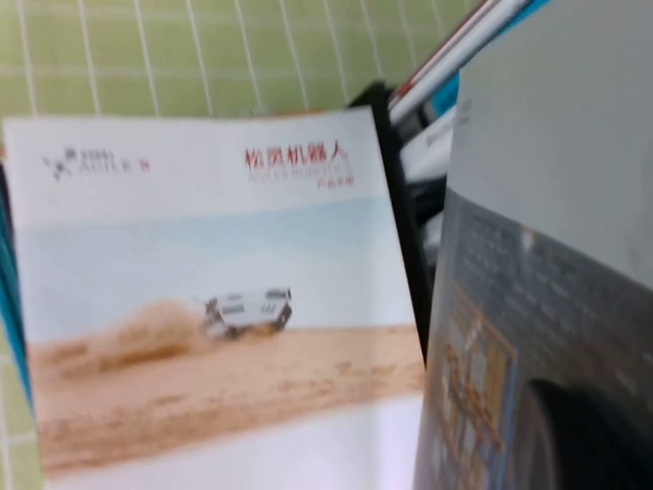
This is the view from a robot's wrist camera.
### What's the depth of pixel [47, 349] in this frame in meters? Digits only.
0.28

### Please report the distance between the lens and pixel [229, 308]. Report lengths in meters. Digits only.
0.33

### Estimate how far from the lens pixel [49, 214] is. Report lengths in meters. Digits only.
0.30

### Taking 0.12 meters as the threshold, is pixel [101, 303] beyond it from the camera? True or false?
True.

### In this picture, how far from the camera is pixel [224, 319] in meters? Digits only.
0.32

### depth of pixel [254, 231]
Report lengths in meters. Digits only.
0.34

